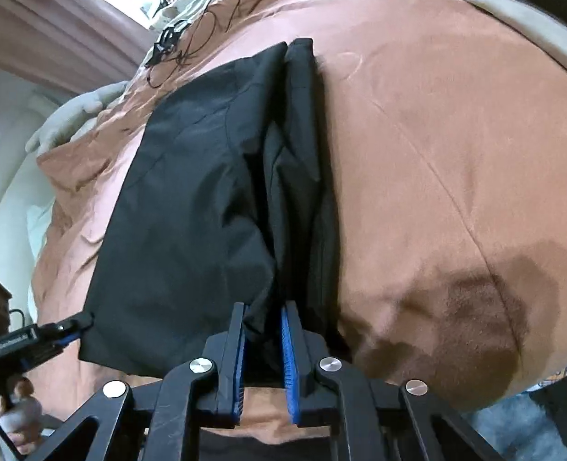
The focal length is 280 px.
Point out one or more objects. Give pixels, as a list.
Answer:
- pale cloth (509, 1)

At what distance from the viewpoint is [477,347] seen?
0.324ft

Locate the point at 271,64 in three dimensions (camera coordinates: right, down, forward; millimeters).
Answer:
(-8, -143, 214)

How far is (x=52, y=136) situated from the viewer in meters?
0.889

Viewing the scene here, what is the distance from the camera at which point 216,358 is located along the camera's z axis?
0.085 meters

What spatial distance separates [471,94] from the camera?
0.146 m

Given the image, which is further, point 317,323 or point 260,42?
point 260,42

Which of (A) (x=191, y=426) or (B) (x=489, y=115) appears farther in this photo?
(B) (x=489, y=115)

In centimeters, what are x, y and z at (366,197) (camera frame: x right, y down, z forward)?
(5.1, -2.0, 17.1)

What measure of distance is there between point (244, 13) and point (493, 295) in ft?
2.627

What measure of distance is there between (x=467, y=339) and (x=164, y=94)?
821mm

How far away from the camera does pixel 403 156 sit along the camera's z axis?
164 mm

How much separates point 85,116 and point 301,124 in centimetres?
130.0

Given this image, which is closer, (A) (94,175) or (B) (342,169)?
(B) (342,169)

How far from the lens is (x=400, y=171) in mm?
162

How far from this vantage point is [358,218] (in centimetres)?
16.8

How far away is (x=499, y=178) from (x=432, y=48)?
0.141 m

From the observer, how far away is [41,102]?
48.07 inches
